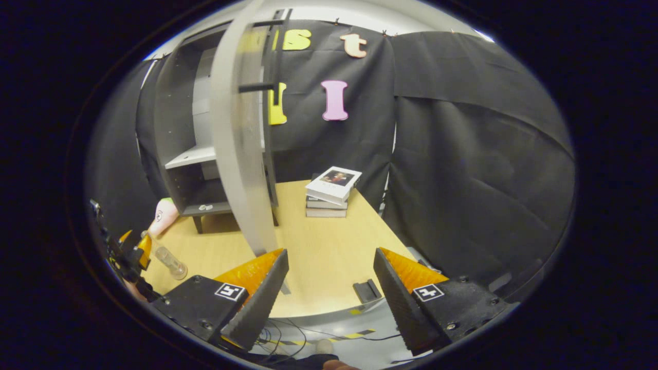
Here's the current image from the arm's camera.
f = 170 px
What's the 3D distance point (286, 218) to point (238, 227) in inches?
7.7 in.

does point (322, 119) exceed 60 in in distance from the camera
No.

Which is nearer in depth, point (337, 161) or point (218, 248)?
Point (218, 248).

